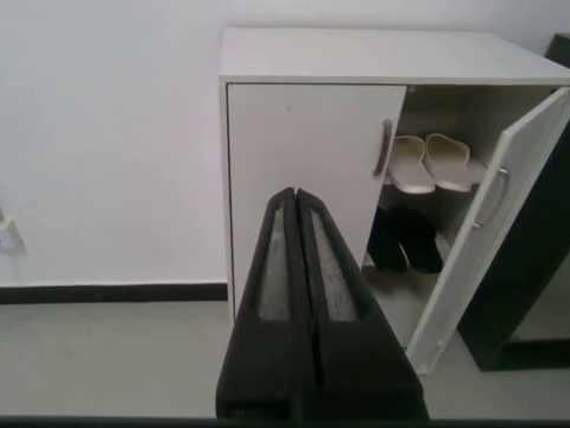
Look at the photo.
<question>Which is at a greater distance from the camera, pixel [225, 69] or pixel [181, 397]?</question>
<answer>pixel [181, 397]</answer>
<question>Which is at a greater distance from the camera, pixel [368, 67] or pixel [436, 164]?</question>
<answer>pixel [436, 164]</answer>
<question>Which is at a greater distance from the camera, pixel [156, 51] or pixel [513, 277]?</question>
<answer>pixel [513, 277]</answer>
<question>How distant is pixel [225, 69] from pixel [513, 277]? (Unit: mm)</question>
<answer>761</answer>
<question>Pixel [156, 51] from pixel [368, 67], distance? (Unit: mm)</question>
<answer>409</answer>
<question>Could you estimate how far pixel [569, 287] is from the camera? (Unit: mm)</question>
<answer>815</answer>
